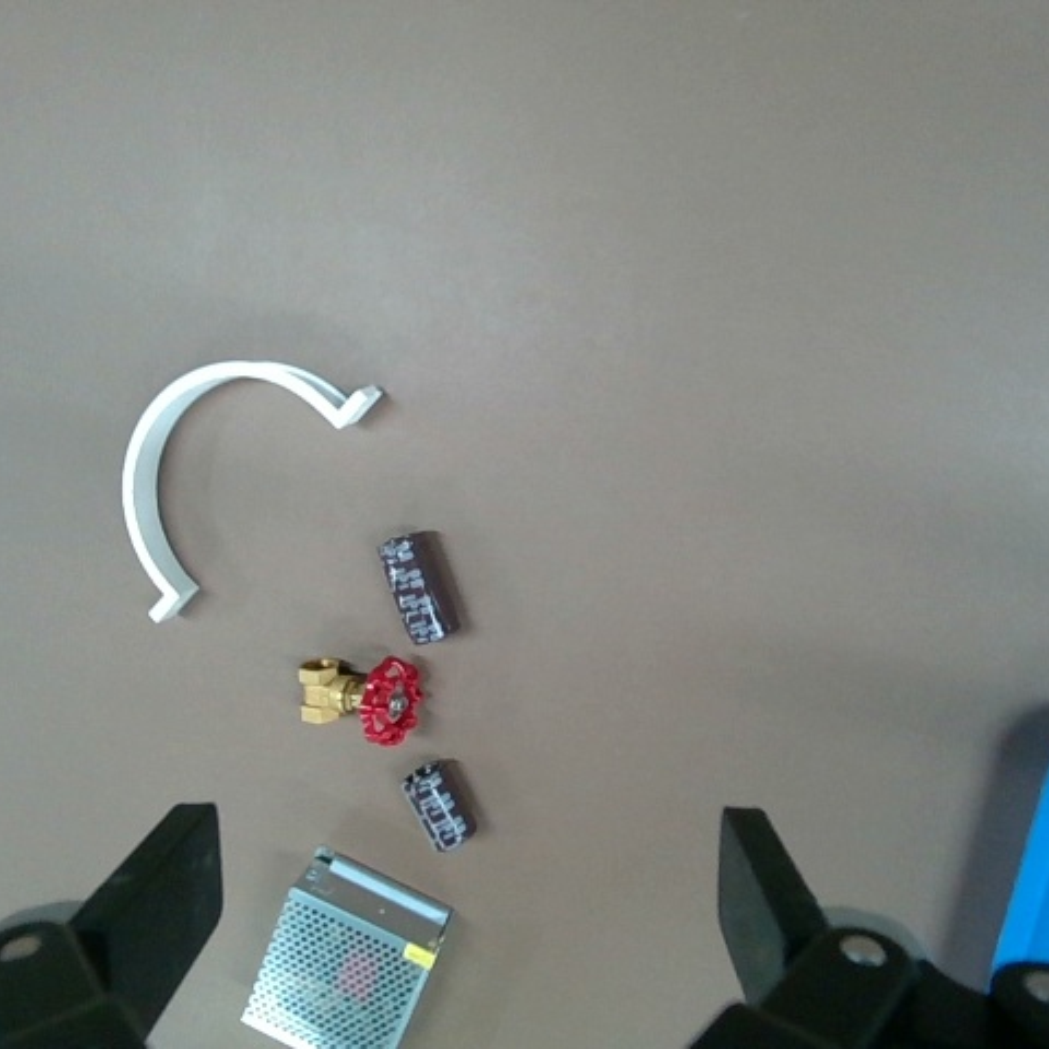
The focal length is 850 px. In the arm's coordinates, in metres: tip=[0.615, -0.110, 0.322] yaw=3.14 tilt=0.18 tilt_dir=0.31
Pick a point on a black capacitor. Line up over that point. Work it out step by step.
Black capacitor: pixel (435, 792)
Spot straight below the gripper: (602, 560)
Gap right in the image: about -0.099 m
Gap up in the image: about -0.137 m
Image right, in the arm's axes = (cos(yaw), sin(yaw)) = (cos(3.14), sin(3.14)) = (-1.000, 0.002)
Image up, in the arm's axes = (-sin(yaw), cos(yaw)) = (-0.002, -1.000)
Move = gap right * image right + gap up * image up = -0.099 * (-1.000, 0.002) + (-0.137) * (-0.002, -1.000) = (0.099, 0.137) m
New position = tip + move = (0.615, -0.110) + (0.099, 0.137) = (0.714, 0.027) m
Length of the move = sqrt(0.099^2 + 0.137^2) = 0.169 m
Lined up before the move (within 0.02 m)? 0.169 >= 0.02, so no
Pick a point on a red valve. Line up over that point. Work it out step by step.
Red valve: pixel (392, 698)
Spot straight below the gripper: (602, 560)
Gap right in the image: about -0.119 m
Gap up in the image: about -0.075 m
Image right, in the arm's axes = (cos(yaw), sin(yaw)) = (cos(3.14), sin(3.14)) = (-1.000, 0.002)
Image up, in the arm's axes = (-sin(yaw), cos(yaw)) = (-0.002, -1.000)
Move = gap right * image right + gap up * image up = -0.119 * (-1.000, 0.002) + (-0.075) * (-0.002, -1.000) = (0.119, 0.075) m
New position = tip + move = (0.615, -0.110) + (0.119, 0.075) = (0.734, -0.035) m
Length of the move = sqrt(0.119^2 + 0.075^2) = 0.141 m
Lined up before the move (within 0.02 m)? 0.141 >= 0.02, so no
